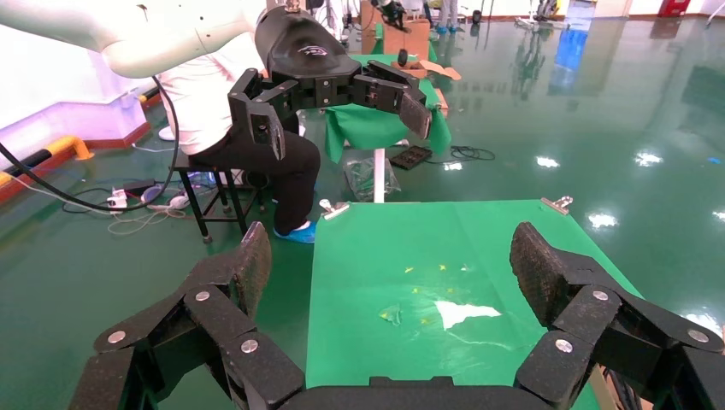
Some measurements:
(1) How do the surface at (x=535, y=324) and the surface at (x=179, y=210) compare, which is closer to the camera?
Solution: surface at (x=535, y=324)
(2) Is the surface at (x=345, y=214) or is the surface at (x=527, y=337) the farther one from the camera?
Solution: surface at (x=345, y=214)
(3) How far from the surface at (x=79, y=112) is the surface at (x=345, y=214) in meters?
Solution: 2.85
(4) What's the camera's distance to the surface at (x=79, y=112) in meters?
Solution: 2.74
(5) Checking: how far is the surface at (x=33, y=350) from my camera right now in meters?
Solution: 1.50
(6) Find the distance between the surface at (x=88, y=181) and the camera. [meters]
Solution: 2.57
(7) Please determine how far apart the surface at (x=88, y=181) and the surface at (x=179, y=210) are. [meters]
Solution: 0.85
